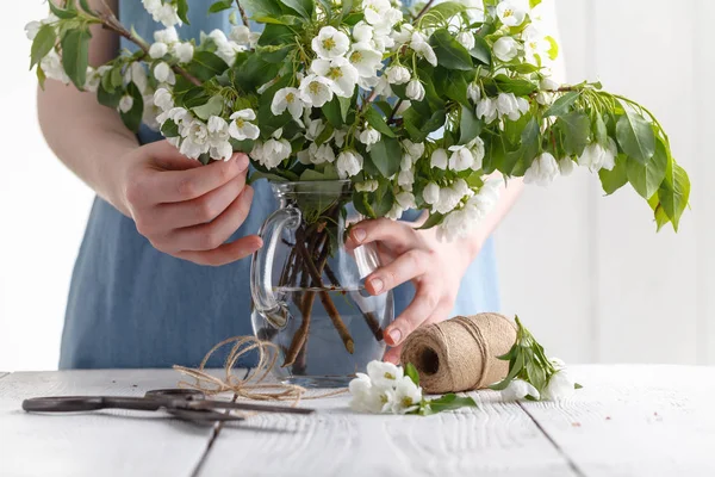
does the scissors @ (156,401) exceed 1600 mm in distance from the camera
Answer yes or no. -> No.
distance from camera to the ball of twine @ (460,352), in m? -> 0.977 m, roughly.
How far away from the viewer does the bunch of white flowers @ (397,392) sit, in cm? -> I'd estimate 91.2 cm.
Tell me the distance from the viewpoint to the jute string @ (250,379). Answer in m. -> Roughly 1.022 m from the viewpoint.
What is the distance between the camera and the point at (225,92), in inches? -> The point at (225,92) sits about 35.8 in away.
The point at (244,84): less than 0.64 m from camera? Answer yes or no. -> No.
